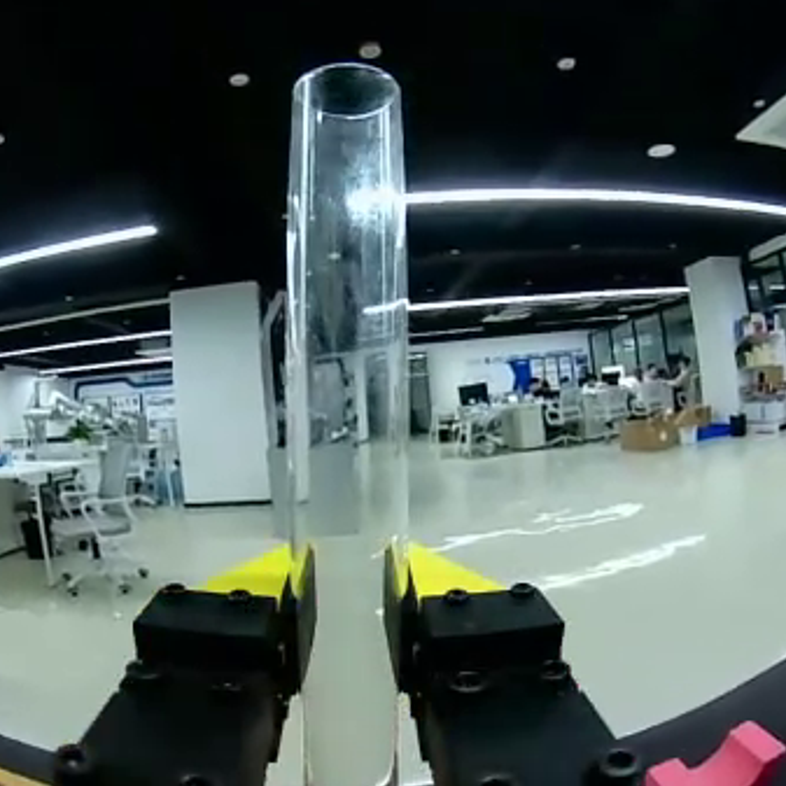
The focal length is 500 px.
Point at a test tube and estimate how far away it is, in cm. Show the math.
Location: (344, 239)
Opposite edges: (290, 486), (406, 486)
Size in pixels = 406 - 290 = 116 px
True size ≈ 2.2 cm
Distance = focal length × true size / size in pixels = 500 × 2.2 / 116 = 9.5 cm
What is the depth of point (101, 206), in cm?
302.7
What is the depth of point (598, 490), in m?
3.846
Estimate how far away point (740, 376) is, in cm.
474.1
